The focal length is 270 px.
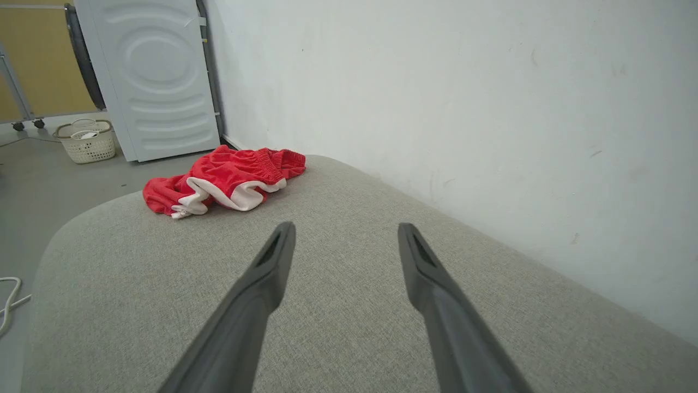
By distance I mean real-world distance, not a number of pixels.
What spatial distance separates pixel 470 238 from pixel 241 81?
1246 millimetres

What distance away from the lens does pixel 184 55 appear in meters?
1.330

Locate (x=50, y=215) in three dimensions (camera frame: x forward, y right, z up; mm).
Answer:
(1039, -1204, -79)

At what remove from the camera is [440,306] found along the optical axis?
0.236 feet

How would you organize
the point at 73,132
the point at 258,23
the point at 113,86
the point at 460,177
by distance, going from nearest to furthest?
the point at 460,177 < the point at 258,23 < the point at 113,86 < the point at 73,132

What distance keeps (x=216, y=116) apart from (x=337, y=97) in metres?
1.159

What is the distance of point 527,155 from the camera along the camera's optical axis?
0.418 metres

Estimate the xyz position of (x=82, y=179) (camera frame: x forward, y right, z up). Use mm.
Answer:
(1320, -1344, 87)

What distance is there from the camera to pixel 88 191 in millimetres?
1225

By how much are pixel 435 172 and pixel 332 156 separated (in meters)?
0.372

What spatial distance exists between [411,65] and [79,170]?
1821mm

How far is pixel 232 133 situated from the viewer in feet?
5.183

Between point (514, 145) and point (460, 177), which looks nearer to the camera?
point (514, 145)

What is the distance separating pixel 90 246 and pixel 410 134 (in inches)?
22.08

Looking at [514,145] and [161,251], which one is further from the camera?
[514,145]

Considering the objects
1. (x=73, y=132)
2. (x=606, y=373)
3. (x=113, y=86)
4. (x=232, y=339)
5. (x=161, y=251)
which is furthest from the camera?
(x=73, y=132)

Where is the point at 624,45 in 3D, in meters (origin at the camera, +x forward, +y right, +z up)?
(0.297, 0.327, 0.178)

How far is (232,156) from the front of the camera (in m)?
0.438

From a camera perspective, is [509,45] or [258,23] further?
[258,23]

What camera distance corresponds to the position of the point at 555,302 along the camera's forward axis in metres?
0.274

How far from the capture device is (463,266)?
30.5 cm

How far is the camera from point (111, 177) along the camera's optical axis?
52.79 inches

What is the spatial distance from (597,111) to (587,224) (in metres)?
0.158
